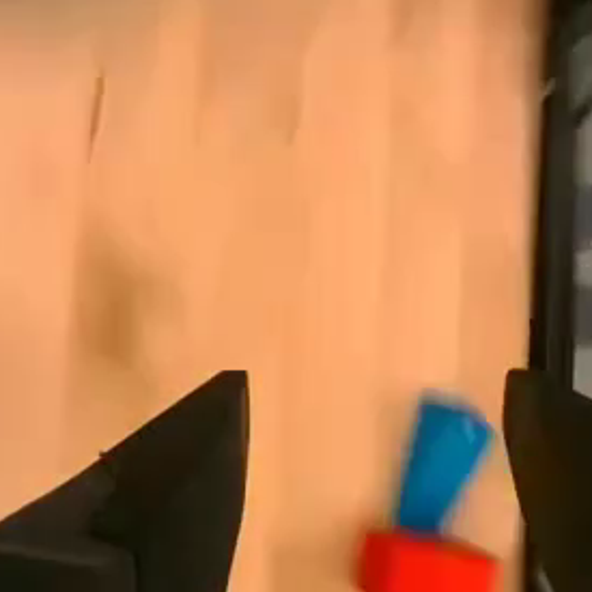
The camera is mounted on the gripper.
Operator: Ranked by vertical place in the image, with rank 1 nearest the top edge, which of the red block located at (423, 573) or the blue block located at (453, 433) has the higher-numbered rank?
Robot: the red block
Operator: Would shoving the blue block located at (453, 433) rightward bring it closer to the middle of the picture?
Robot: no
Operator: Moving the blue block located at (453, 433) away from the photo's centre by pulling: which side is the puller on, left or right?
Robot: right
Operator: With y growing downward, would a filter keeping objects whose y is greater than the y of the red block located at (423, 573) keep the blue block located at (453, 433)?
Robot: no
